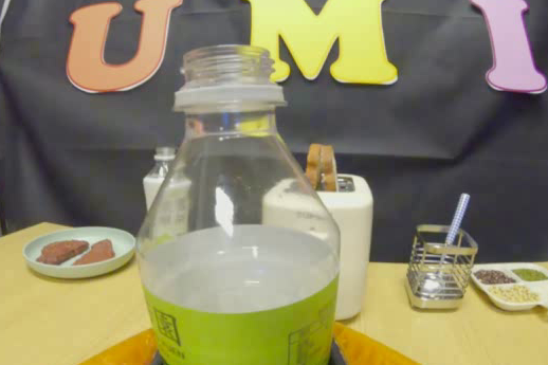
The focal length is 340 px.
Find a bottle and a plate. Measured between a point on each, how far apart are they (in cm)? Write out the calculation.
Bottle: at (239, 266), depth: about 9.4 cm
Plate: at (66, 271), depth: about 44.6 cm
Offset across the image: about 29.9 cm
Depth offset = 44.6 - 9.4 = 35.2 cm
Straight-line distance = sqrt(offset across the image^2 + depth offset^2) = sqrt(29.9^2 + 35.2^2) = 46.2 cm
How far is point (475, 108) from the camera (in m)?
0.54
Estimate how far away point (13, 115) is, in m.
0.74
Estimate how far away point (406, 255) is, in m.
0.62
